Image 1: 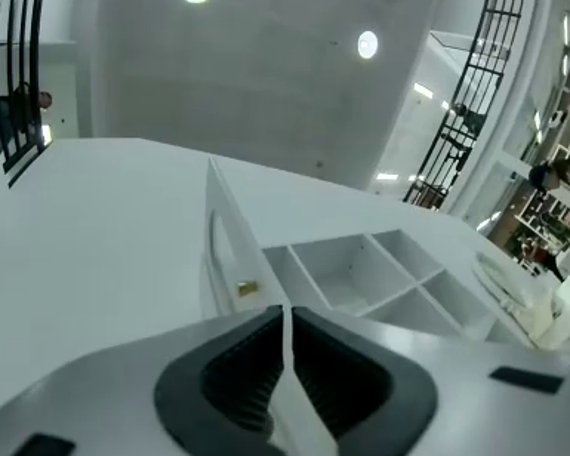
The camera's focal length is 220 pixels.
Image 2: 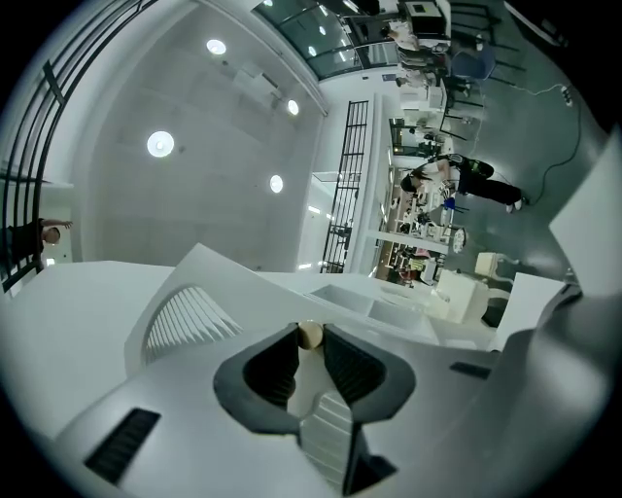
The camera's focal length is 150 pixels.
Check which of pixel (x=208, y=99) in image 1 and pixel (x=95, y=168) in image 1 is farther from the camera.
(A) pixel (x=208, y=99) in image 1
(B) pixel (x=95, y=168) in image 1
A

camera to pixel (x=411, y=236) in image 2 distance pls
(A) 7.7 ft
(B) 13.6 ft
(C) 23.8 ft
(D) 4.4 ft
B

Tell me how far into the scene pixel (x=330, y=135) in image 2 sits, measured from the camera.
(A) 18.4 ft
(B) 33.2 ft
A

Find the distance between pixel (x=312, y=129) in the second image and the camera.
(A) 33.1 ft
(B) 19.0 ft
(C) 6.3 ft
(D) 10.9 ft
B

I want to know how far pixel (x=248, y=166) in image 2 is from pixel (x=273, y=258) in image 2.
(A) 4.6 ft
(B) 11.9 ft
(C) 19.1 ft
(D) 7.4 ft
B

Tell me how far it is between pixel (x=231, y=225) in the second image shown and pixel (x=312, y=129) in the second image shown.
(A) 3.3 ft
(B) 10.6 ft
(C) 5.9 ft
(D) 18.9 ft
D

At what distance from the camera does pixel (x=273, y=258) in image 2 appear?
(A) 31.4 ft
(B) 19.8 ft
B

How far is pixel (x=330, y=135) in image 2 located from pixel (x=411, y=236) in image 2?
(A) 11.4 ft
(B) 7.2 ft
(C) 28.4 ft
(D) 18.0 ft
D

